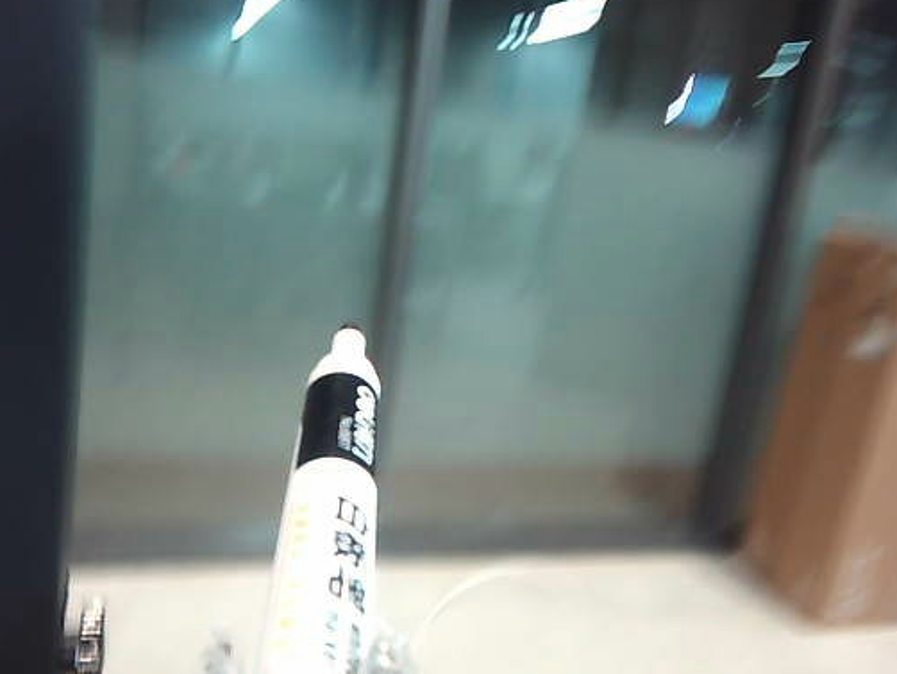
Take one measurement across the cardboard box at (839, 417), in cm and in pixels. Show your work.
Physical size ≈ 76.2 cm
Edges: (839, 231), (839, 624)
Size in pixels = 624 − 231 = 393 px
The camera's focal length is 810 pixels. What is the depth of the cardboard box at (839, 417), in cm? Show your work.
Distance from the camera = focal length × physical size ÷ size in pixels = 810 × 76.2 ÷ 393 = 157.1 cm
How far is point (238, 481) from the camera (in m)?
1.740
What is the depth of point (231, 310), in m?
1.628
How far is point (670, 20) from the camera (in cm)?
159.9
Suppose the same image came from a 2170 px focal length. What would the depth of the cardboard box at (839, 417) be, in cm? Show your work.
Distance from the camera = focal length × physical size ÷ size in pixels = 2170 × 76.2 ÷ 393 = 420.7 cm
